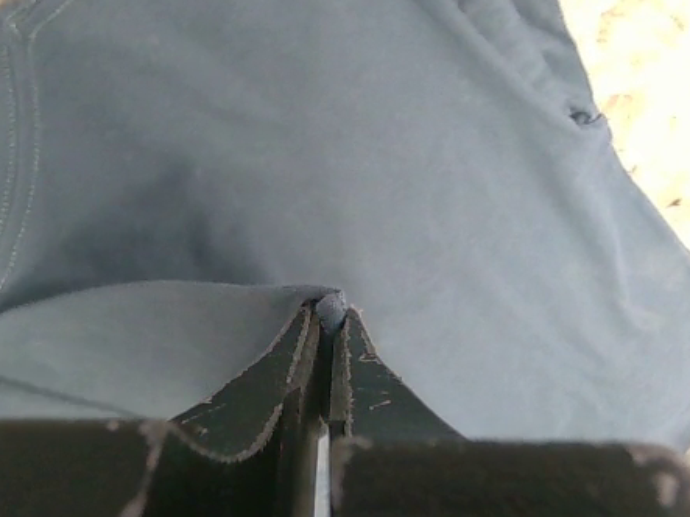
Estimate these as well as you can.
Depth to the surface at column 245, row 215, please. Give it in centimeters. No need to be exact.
28

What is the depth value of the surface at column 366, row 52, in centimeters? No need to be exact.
27

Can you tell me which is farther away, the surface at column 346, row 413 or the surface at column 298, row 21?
surface at column 298, row 21

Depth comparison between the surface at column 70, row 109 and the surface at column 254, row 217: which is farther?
surface at column 254, row 217

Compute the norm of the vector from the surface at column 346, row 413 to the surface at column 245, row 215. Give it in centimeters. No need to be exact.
20

